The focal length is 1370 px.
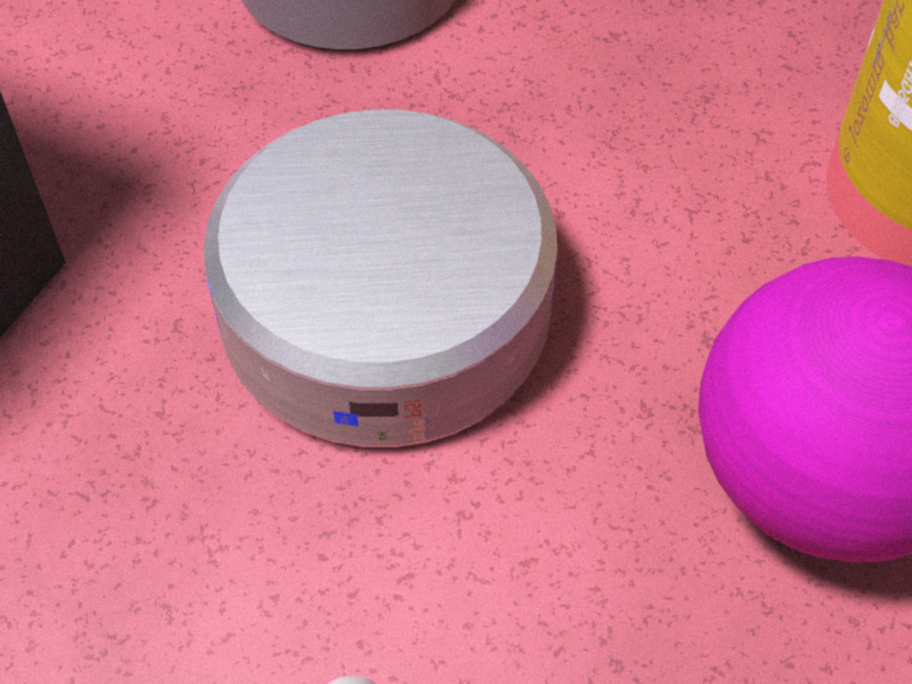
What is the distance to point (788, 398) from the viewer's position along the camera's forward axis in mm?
274

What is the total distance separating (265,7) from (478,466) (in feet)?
0.522

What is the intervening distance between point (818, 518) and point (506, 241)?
9.7 cm

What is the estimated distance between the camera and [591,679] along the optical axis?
300 millimetres

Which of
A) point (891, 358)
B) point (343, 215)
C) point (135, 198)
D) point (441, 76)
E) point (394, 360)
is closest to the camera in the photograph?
point (891, 358)

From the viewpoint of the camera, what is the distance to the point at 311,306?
31.4cm

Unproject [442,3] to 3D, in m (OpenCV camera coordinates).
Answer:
(-0.004, -0.101, 0.409)

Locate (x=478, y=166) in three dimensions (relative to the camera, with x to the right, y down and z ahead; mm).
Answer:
(6, -43, 338)

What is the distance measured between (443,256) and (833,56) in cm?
15.9

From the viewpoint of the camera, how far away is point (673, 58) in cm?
40.8

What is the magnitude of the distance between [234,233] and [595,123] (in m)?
0.121

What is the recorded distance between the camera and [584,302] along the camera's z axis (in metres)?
0.358

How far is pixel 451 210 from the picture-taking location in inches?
12.98

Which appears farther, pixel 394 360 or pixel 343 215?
pixel 343 215

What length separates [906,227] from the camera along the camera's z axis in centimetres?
35.3

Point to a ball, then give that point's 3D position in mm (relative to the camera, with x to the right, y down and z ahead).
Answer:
[818, 409], at (72, 13, 271)

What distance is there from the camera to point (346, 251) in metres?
0.323

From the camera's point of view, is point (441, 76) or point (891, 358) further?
point (441, 76)
